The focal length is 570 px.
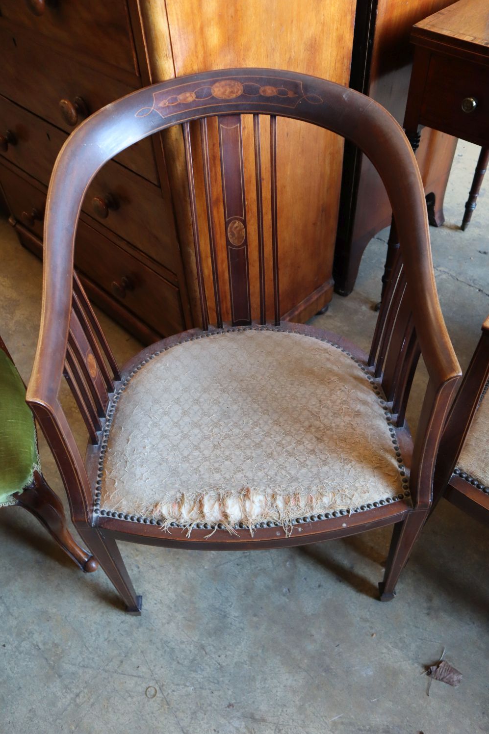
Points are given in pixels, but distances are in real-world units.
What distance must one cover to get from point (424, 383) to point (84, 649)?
110 centimetres

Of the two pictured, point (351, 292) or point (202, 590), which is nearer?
point (202, 590)

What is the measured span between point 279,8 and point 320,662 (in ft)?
4.17

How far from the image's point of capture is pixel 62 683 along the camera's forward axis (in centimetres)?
115

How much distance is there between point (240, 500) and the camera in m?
0.90

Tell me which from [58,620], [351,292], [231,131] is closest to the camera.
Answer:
[231,131]

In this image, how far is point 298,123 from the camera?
4.15 ft

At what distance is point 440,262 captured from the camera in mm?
1961

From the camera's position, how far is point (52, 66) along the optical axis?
4.13ft

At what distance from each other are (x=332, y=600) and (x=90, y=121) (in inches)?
41.2

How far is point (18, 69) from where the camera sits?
138 centimetres

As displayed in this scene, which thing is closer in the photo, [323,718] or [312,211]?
[323,718]

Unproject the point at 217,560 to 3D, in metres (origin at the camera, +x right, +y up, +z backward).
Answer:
(-0.06, -0.44, -1.32)

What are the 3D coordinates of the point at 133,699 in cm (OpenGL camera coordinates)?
(-22, -66, -113)

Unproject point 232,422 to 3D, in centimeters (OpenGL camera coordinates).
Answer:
(-2, -10, -100)

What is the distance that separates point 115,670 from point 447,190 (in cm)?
203

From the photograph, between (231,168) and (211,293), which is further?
(211,293)

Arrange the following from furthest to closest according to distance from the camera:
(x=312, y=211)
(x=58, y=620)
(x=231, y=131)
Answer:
(x=312, y=211)
(x=58, y=620)
(x=231, y=131)

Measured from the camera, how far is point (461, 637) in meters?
1.17

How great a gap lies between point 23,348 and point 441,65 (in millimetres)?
1388

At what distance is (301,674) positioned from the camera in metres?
1.14

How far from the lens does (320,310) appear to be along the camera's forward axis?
1.80 meters

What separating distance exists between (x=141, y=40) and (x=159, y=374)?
58cm
